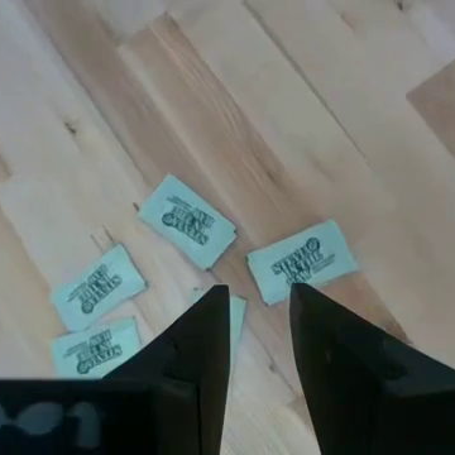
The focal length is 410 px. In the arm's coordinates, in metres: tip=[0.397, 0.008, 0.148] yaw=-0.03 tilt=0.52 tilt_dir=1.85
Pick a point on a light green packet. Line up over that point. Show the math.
Light green packet: at (309, 258)
Going straight down, the gripper lands at: (286, 296)
Error right in the picture ≈ 0.014 m
Error up in the picture ≈ 0.023 m
Picture right, in the arm's axes = (cos(yaw), sin(yaw)) = (cos(-0.03), sin(-0.03)) = (1.000, -0.030)
Picture up, in the arm's axes = (-sin(yaw), cos(yaw)) = (0.030, 1.000)
Move = error right × picture right + error up × picture up = 0.014 × (1.000, -0.030) + 0.023 × (0.030, 1.000) = (0.015, 0.023) m
New position = tip + move = (0.397, 0.008) + (0.015, 0.023) = (0.412, 0.031) m
Distance to move = √(0.015² + 0.023²) = 0.027 m
Lined up before moving (within 0.02 m)? 0.027 ≥ 0.02, so no
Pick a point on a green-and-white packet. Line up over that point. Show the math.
Green-and-white packet: at (180, 215)
Going straight down, the gripper lands at: (286, 296)
Error right in the picture ≈ -0.068 m
Error up in the picture ≈ 0.052 m
Picture right, in the arm's axes = (cos(yaw), sin(yaw)) = (cos(-0.03), sin(-0.03)) = (1.000, -0.030)
Picture up, in the arm's axes = (-sin(yaw), cos(yaw)) = (0.030, 1.000)
Move = error right × picture right + error up × picture up = -0.068 × (1.000, -0.030) + 0.052 × (0.030, 1.000) = (-0.066, 0.054) m
New position = tip + move = (0.397, 0.008) + (-0.066, 0.054) = (0.331, 0.062) m
Distance to move = √((-0.066)² + 0.054²) = 0.085 m
Lined up before moving (within 0.02 m)? 0.085 ≥ 0.02, so no
